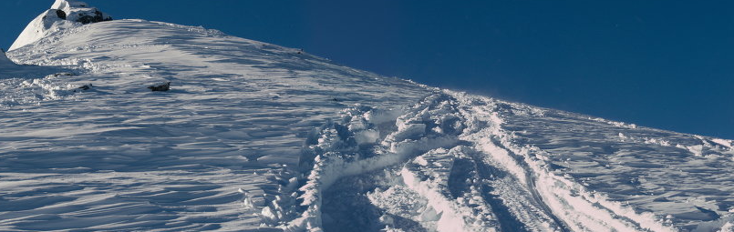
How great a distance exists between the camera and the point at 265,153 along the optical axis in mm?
10842

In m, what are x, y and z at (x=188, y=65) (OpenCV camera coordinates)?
(-6.24, -1.75, 20.78)

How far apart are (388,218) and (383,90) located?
12.0 metres

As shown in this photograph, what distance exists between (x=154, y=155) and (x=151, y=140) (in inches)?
39.0

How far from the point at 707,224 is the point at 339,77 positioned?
50.5 feet

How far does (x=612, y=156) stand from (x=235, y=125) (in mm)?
7897

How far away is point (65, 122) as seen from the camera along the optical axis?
461 inches

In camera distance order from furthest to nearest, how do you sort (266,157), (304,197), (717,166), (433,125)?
(433,125) → (717,166) → (266,157) → (304,197)

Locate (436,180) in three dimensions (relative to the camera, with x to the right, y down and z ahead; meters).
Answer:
(1.12, 1.06, 10.07)

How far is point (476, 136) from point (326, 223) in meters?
6.91

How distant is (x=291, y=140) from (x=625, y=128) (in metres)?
10.4

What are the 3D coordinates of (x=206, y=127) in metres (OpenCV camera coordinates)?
(-3.33, 0.25, 12.39)

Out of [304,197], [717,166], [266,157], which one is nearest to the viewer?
[304,197]

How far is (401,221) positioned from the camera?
326 inches

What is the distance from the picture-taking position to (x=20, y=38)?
126ft

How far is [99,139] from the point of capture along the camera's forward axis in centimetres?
1060

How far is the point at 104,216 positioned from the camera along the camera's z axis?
7.07m

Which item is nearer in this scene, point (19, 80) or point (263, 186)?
point (263, 186)

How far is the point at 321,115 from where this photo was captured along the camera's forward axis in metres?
14.8

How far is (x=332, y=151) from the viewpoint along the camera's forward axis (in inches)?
456

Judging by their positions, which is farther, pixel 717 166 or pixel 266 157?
pixel 717 166

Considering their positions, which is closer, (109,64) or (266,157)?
(266,157)

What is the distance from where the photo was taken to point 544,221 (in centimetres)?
843
